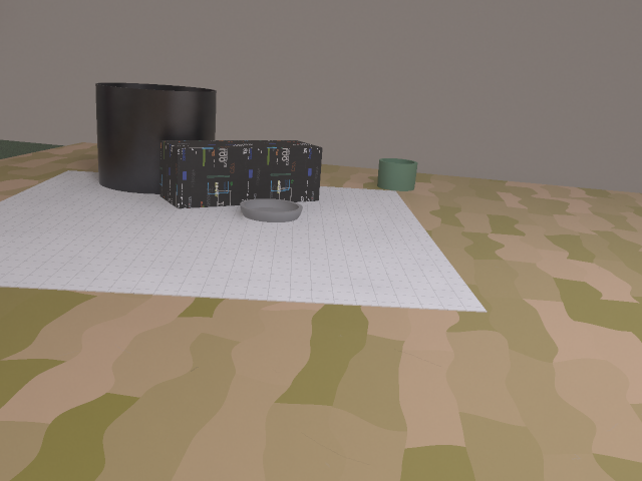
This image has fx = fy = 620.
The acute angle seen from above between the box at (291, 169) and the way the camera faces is 58 degrees.
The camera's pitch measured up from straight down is 74 degrees.
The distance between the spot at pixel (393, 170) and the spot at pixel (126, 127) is 35 cm.
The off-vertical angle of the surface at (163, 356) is 90 degrees.
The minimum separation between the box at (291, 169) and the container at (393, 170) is 13 cm.
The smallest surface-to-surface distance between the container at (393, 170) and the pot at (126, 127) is 23 cm.
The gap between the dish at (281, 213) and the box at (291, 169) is 2 cm.
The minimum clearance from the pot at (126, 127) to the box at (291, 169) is 1 cm.
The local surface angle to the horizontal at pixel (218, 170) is 90 degrees.
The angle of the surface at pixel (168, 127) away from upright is 0 degrees.
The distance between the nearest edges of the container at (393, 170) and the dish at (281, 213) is 21 cm.
